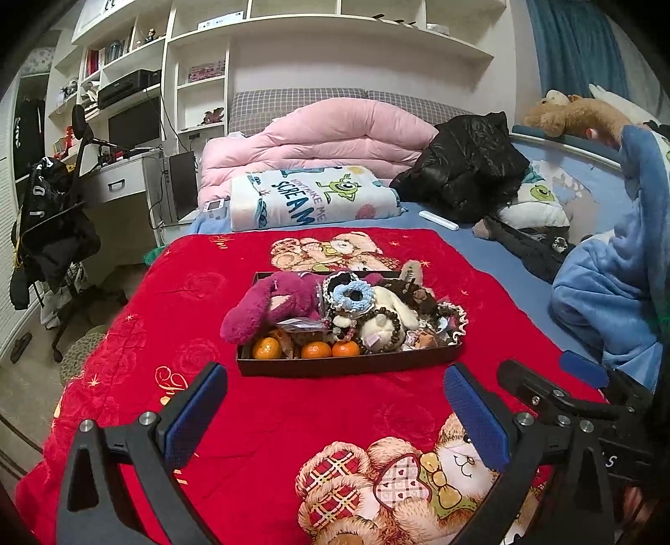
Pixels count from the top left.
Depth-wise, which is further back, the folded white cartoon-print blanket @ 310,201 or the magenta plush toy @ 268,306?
The folded white cartoon-print blanket.

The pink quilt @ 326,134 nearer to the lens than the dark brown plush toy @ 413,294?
No.

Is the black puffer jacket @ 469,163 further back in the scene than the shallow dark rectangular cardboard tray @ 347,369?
Yes.

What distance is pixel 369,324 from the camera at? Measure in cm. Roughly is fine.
34 centimeters.

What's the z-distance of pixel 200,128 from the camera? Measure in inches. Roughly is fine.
44 inches.

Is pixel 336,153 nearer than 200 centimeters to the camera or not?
Yes.

